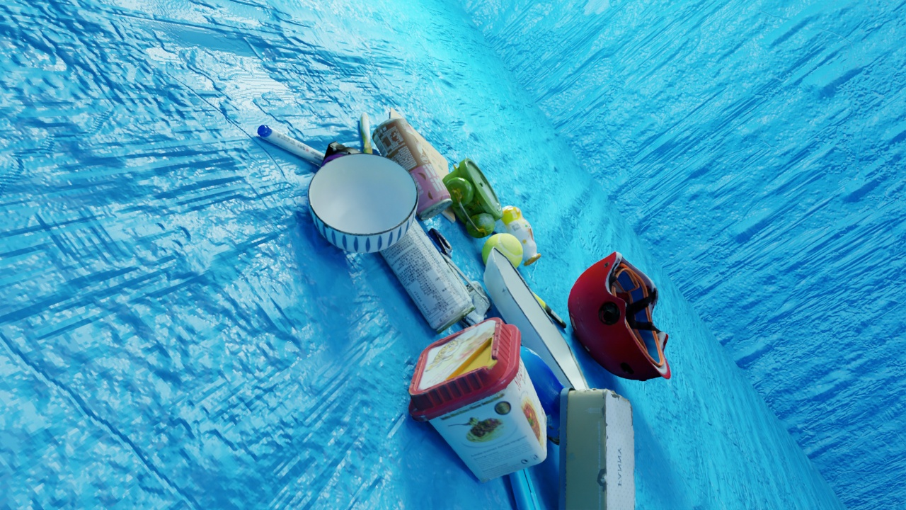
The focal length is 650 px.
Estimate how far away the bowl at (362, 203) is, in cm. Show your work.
Edges: (307, 201), (417, 201)
Real size ≈ 11.9 cm
Size in the image = 417 - 307 = 110 px
Depth = focal length * real size / size in the image = 650 * 11.9 / 110 = 70.3 cm
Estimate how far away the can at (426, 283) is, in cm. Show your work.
Edges: (401, 238), (458, 321)
Real size ≈ 11.9 cm
Size in the image = sqrt((458 - 401)^2 + (321 - 238)^2) = 101 px
Depth = focal length * real size / size in the image = 650 * 11.9 / 101 = 76.6 cm
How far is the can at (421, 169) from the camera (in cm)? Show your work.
Edges: (385, 121), (439, 213)
Real size ≈ 15.5 cm
Size in the image = sqrt((439 - 385)^2 + (213 - 121)^2) = 107 px
Depth = focal length * real size / size in the image = 650 * 15.5 / 107 = 94.2 cm
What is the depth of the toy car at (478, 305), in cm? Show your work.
Edges: (476, 281), (471, 325)
Real size ≈ 6.0 cm
Size in the image = sqrt((476 - 471)^2 + (325 - 281)^2) = 44 px
Depth = focal length * real size / size in the image = 650 * 6.0 / 44 = 88.6 cm
